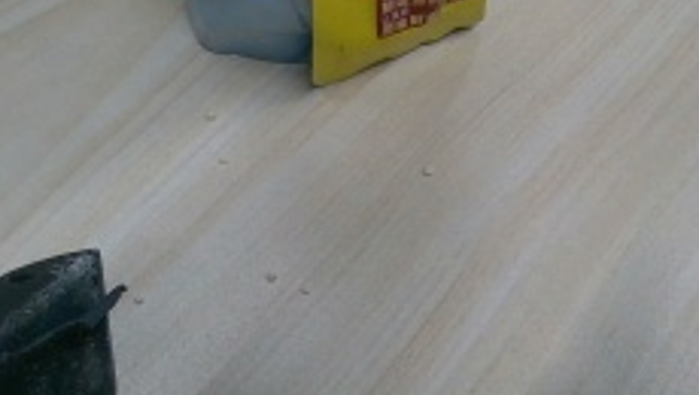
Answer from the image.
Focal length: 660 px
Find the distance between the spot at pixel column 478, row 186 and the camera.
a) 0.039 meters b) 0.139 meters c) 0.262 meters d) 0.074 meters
b
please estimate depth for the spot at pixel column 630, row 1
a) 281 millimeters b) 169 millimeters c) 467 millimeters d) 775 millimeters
b
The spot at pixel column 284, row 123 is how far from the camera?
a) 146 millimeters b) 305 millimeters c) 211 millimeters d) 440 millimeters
a
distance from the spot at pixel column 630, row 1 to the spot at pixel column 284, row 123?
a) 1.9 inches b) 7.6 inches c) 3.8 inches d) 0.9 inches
c
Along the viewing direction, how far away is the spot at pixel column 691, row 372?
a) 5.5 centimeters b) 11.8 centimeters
b
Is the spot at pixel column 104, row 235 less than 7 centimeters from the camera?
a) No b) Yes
a
